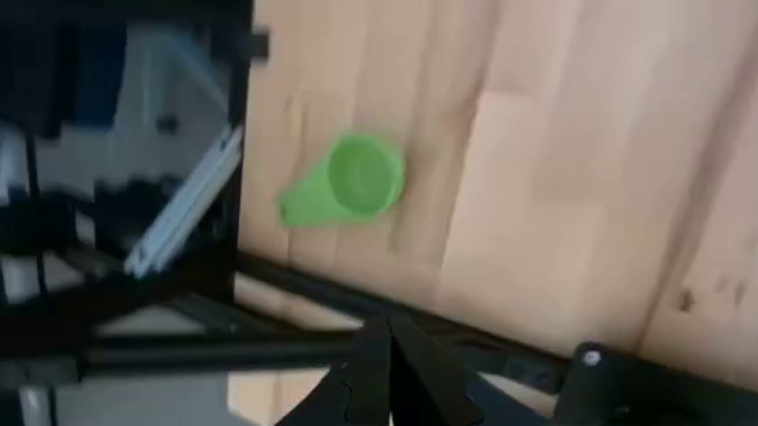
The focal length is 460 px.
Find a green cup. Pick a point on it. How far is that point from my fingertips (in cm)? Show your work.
Where the fingertips would meet: pixel (393, 334), depth ≈ 10.9 cm
Green cup: pixel (346, 190), depth ≈ 34.1 cm
Forward = object depth − fingertip depth = 34.1 − 10.9 = 23.2 cm
Right of the fingertips ≈ -1.2 cm
Down from the fingertips ≈ -6.7 cm
Straight-line distance = √(forward² + right² + down²) = √(23.2² + (-1.2)² + (-6.7)²) = 24.2 cm
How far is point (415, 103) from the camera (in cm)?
32.9
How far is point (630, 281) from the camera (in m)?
0.29
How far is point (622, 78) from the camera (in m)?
0.27
